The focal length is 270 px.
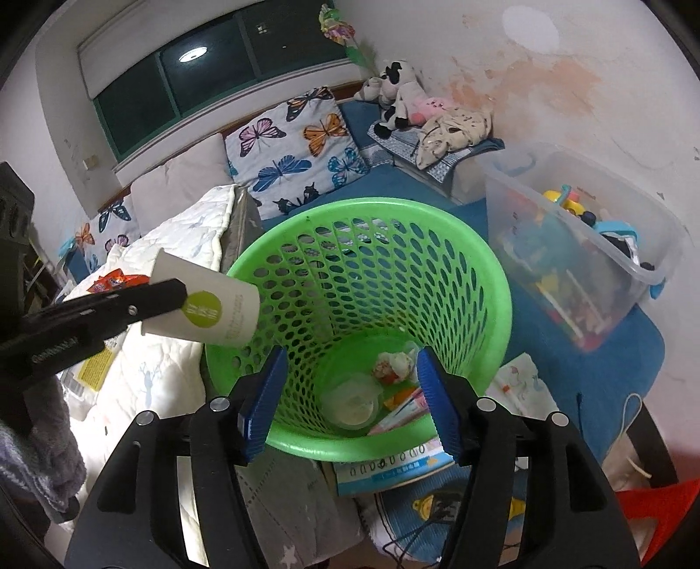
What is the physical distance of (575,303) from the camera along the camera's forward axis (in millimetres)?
358

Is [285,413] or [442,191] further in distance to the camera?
[442,191]

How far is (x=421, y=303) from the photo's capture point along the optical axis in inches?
14.22

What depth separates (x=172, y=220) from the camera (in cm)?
53.7

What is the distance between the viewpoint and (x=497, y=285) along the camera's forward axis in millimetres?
191

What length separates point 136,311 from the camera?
4.28 inches

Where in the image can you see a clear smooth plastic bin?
(613, 228)

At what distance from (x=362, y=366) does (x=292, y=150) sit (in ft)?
3.188

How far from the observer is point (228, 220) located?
1.369 feet

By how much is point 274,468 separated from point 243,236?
32.0 cm

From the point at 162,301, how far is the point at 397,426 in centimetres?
26.3

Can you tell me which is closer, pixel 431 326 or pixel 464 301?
pixel 464 301

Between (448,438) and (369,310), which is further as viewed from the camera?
(369,310)

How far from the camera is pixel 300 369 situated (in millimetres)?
369

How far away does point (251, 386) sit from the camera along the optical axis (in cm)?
8.5

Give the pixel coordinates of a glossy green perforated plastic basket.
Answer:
(385,218)

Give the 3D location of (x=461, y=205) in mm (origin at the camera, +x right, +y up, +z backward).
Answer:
(352, 249, -792)

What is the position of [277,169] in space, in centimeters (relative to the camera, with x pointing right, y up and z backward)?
(-32.0, 48.4, -105.1)

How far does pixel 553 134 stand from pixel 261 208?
3.673 feet
